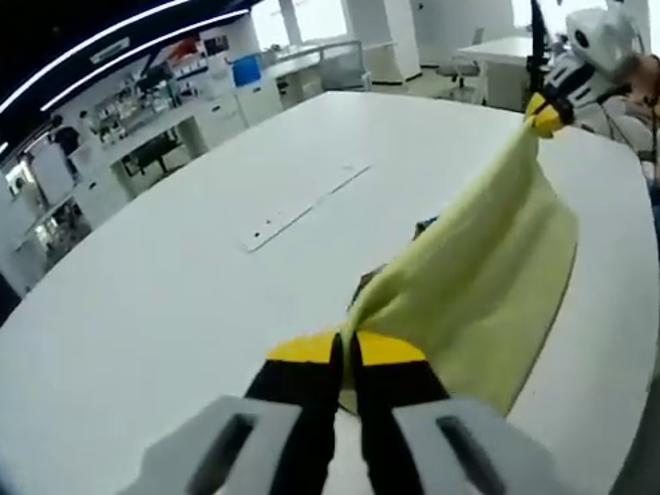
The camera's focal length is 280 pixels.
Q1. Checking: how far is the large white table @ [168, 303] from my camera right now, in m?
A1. I'd say 0.405 m.

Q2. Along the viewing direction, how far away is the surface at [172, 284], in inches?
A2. I'd say 17.1 in.

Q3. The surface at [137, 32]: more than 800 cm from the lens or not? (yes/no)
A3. no

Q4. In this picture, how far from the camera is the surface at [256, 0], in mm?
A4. 4704 mm.

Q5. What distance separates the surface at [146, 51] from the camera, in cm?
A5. The surface at [146, 51] sits about 410.2 cm away.

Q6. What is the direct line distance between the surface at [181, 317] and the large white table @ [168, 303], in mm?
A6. That's roughly 52 mm.

